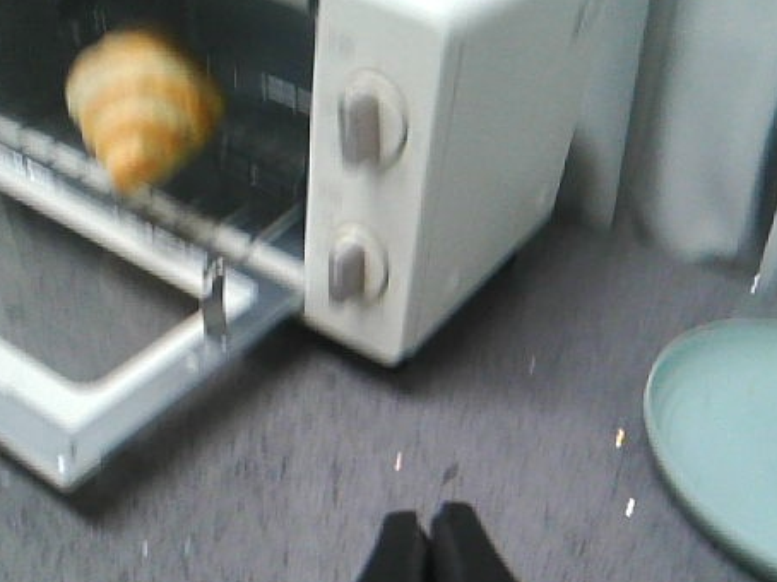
the golden-brown striped bread grip opening ... 2.9 inches
the golden-brown striped bread depth value ... 17.6 inches
